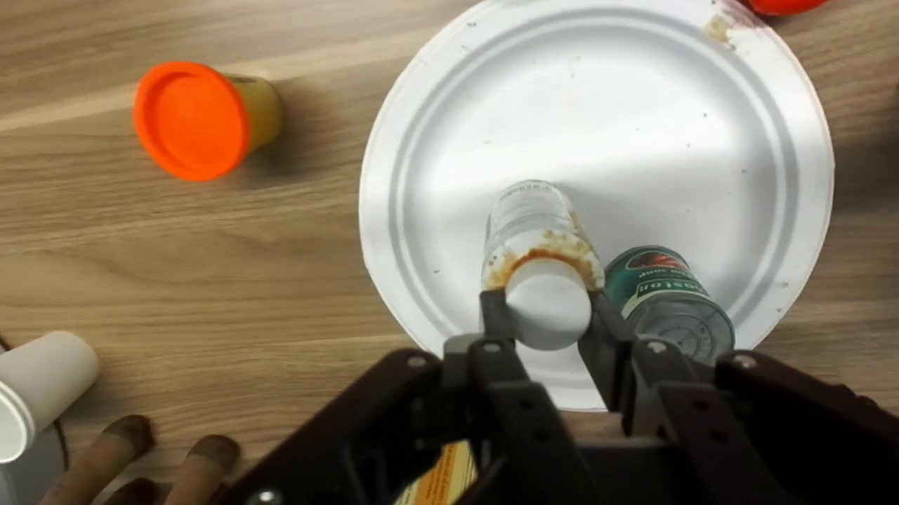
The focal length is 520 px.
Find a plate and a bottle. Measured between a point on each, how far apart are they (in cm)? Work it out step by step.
Plate: at (605, 126), depth ≈ 24.7 cm
Bottle: at (527, 221), depth ≈ 18.3 cm
Offset in the image plane ≈ 6.8 cm
Depth offset = 24.7 − 18.3 = 6.4 cm
Total distance = √(offset in the image plane² + depth offset²) = √(6.8² + 6.4²) = 9.3 cm
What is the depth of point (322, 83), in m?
0.26
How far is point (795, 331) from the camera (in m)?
0.27
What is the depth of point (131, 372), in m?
0.36
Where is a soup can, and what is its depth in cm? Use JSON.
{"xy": [671, 301], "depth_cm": 20.6}
